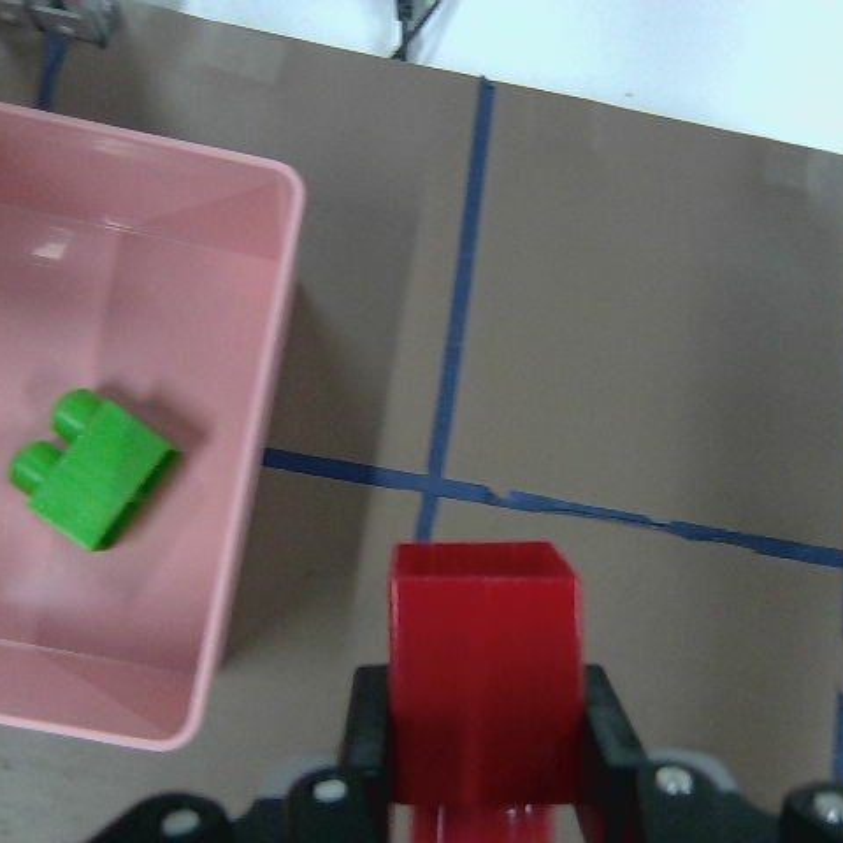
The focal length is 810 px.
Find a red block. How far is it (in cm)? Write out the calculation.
Location: (487, 615)
Endpoints: (486, 545), (486, 805)
Size in pixels = 805 - 545 = 260 px
Actual size: about 4.2 cm
Distance = focal length * actual size / size in pixels = 810 * 4.2 / 260 = 13.1 cm
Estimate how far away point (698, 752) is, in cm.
42.6
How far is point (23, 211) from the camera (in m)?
0.433
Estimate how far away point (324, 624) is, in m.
0.420
